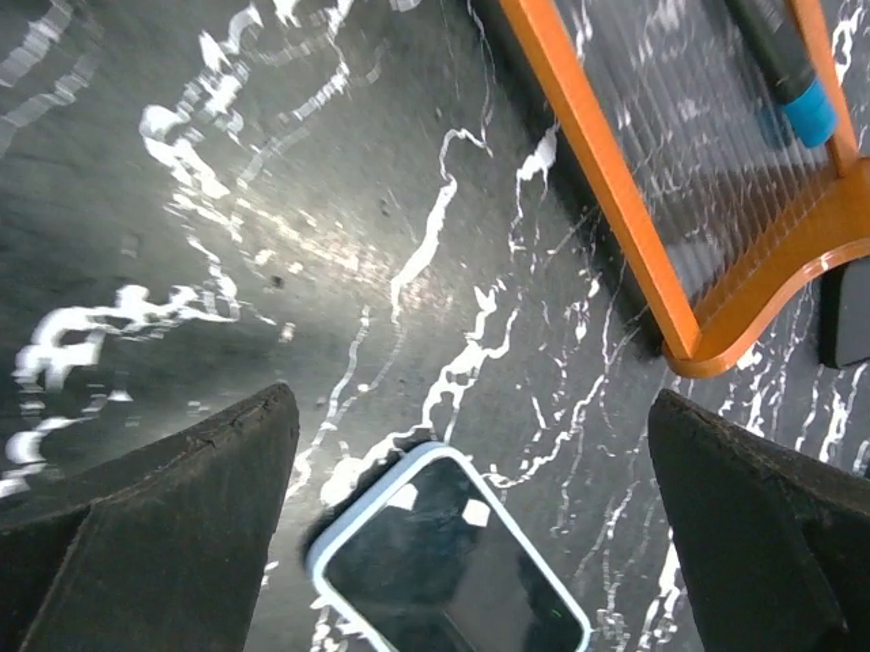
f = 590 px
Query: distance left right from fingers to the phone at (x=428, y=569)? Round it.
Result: 0.02 metres left
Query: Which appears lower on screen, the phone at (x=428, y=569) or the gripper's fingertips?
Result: the phone at (x=428, y=569)
